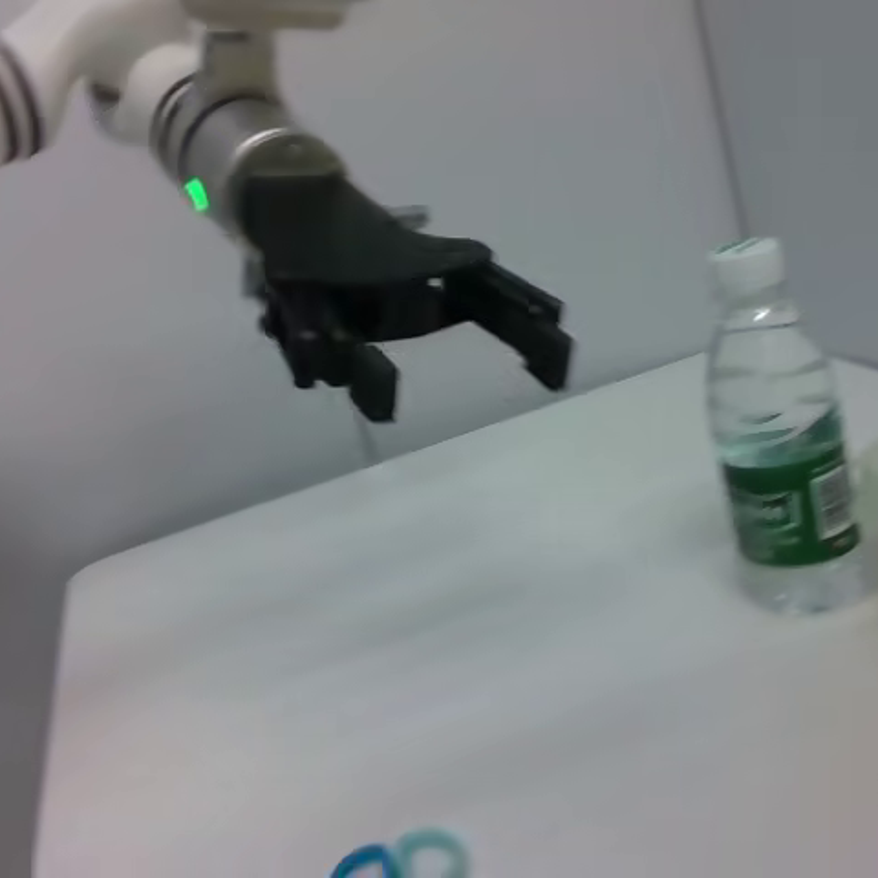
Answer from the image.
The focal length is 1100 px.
Q1. How far does the bottle at [774, 403] lie from the point of view of this shot?
A1. 0.498 metres

Q2. Not the length, the width: how wide is the bottle at [774, 403]?
A2. 0.058 metres

Q3. Does the white cap at [749, 266] stretch wider than 0.013 metres?
A3. yes

Q4. How long is the bottle at [774, 403] physically?
A4. 0.182 metres

